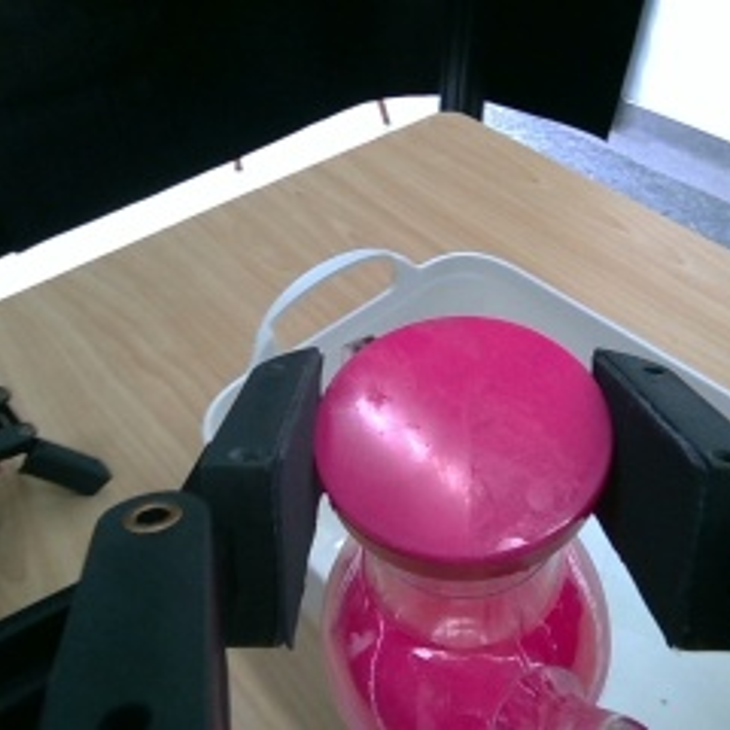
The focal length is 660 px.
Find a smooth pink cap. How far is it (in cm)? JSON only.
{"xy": [463, 439], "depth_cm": 7.9}
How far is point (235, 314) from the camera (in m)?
0.452
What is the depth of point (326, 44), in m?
1.403
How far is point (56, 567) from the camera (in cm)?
32.7
